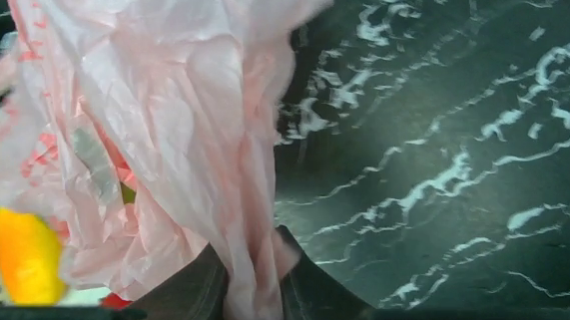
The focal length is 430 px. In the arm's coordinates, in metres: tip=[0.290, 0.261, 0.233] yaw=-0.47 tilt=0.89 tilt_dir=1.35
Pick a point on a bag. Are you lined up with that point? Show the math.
Bag: pixel (144, 71)
Where the gripper would land if lowered vertically: (323, 194)
Gap right in the picture ≈ -0.023 m
Gap up in the picture ≈ 0.051 m
Picture right, in the arm's axes = (cos(yaw), sin(yaw)) = (cos(-0.47), sin(-0.47)) = (0.892, -0.453)
Picture up, in the arm's axes = (-sin(yaw), cos(yaw)) = (0.453, 0.892)
Move = gap right · picture right + gap up · picture up = -0.023 · (0.892, -0.453) + 0.051 · (0.453, 0.892) = (0.003, 0.056) m
New position = tip + move = (0.290, 0.261) + (0.003, 0.056) = (0.293, 0.317) m
Length of the move = √(0.003² + 0.056²) = 0.056 m
Lined up (within 0.02 m)? 0.056 ≥ 0.02, so no
